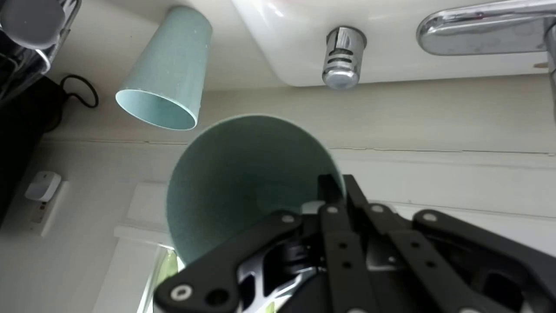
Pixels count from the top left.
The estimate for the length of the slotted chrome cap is 3 inches.
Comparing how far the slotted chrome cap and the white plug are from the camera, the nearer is the slotted chrome cap.
